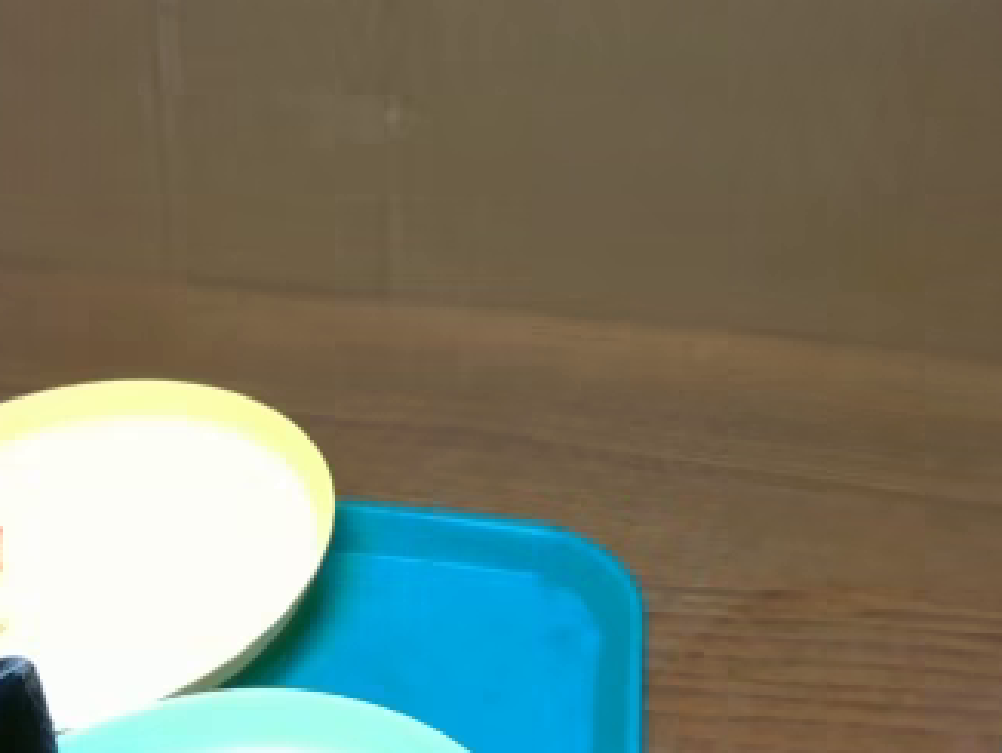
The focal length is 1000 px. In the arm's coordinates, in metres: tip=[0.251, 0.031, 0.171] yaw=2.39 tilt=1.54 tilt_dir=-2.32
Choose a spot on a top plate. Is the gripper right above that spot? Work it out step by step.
Top plate: pixel (90, 533)
Spot straight below the gripper: below the image
Offset right in the image: about -0.166 m
Offset up in the image: about 0.249 m
Image right, in the arm's axes = (cos(yaw), sin(yaw)) = (cos(2.39), sin(2.39)) = (-0.731, 0.683)
Image up, in the arm's axes = (-sin(yaw), cos(yaw)) = (-0.683, -0.731)
Move = offset right * image right + offset up * image up = -0.166 * (-0.731, 0.683) + 0.249 * (-0.683, -0.731) = (-0.049, -0.295) m
Goal = tip + move = (0.251, 0.031) + (-0.049, -0.295) = (0.202, -0.264) m
Distance to move = sqrt((-0.049)^2 + (-0.295)^2) = 0.299 m
Lined up (within 0.02 m)? 0.299 >= 0.02, so no
